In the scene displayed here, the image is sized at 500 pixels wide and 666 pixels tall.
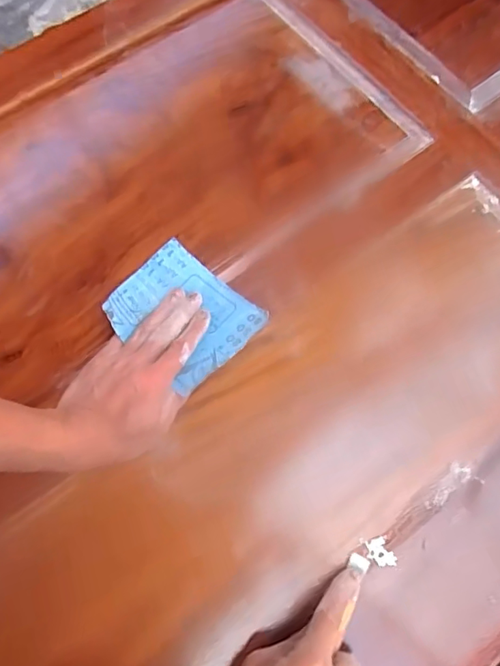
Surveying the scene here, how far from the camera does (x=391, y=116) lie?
1.931ft

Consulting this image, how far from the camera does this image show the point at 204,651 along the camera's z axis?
394 millimetres

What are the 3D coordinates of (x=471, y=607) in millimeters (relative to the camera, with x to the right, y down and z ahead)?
(184, 228, 417)

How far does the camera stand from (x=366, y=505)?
44.1 cm

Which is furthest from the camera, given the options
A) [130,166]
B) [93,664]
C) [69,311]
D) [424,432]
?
[130,166]

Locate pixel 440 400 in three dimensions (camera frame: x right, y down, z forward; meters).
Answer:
(0.178, 0.064, 0.471)

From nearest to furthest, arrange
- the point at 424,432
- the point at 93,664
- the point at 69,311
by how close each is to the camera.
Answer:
the point at 93,664, the point at 424,432, the point at 69,311

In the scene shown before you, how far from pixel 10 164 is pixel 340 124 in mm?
385

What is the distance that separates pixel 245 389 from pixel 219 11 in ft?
1.659

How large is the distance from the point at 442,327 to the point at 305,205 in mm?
198

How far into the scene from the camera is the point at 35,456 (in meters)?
0.382

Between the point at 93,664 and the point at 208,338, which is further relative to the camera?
the point at 208,338

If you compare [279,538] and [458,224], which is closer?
[279,538]

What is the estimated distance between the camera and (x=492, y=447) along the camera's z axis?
45.7 centimetres

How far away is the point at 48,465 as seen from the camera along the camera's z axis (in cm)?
39.7

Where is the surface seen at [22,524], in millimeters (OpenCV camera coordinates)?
(-200, 168, 460)

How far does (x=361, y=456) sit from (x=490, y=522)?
0.124 metres

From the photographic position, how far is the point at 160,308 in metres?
0.496

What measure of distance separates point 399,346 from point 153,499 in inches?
10.58

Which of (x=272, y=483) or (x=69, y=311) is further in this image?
(x=69, y=311)

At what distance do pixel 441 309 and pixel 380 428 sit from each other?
137 mm

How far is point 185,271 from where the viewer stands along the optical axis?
0.520m

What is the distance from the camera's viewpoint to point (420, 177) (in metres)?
0.567
